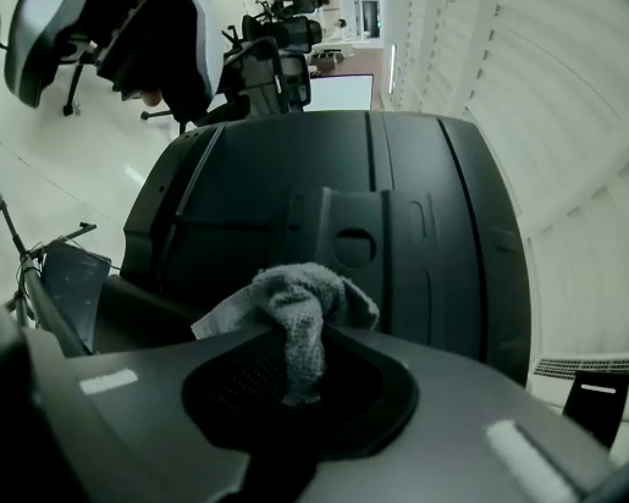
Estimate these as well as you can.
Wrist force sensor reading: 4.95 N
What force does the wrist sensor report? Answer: The wrist sensor reports a force of 4.95 N.
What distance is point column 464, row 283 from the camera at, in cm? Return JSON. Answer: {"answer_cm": 18.4}
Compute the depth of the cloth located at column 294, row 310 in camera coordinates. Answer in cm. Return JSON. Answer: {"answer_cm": 9.4}
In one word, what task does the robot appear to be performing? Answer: Wiping
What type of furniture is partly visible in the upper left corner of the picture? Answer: An office chair
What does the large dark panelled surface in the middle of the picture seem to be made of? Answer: Black plastic
